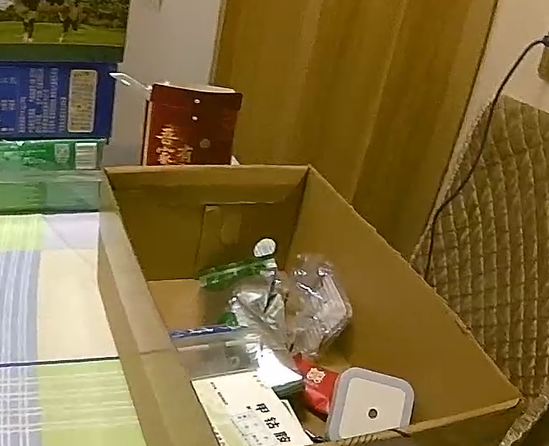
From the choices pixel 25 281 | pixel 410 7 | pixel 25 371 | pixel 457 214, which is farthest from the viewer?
pixel 457 214

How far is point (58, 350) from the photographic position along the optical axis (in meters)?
0.485

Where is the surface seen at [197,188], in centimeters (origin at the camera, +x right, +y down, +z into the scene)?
(-7.2, -3.3, 56.0)

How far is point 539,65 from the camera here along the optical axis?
3.014 feet

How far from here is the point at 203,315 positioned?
56.6 centimetres

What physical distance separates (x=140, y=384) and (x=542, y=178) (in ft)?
2.333

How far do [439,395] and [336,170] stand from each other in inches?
26.05

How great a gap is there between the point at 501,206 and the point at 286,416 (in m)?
0.667

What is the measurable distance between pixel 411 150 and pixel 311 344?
2.155ft

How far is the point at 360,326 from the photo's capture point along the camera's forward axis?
0.533m

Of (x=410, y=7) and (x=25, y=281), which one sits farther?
(x=410, y=7)

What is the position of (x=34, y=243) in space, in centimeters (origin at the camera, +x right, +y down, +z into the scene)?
(-26.0, 1.7, 61.5)

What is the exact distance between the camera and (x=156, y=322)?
1.162 feet

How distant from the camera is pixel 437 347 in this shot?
43.5 centimetres

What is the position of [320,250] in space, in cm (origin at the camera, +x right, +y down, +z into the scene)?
(4.6, 2.7, 59.3)

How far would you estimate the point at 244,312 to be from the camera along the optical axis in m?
0.508

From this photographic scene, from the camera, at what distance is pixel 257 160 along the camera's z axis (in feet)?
3.234

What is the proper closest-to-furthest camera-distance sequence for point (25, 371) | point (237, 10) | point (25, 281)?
point (25, 371) < point (25, 281) < point (237, 10)

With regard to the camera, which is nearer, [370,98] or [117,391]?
[117,391]

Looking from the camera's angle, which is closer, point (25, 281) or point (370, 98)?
point (25, 281)

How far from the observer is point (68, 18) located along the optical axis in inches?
22.38

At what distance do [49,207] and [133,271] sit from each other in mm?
314

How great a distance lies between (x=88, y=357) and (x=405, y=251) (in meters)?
0.853
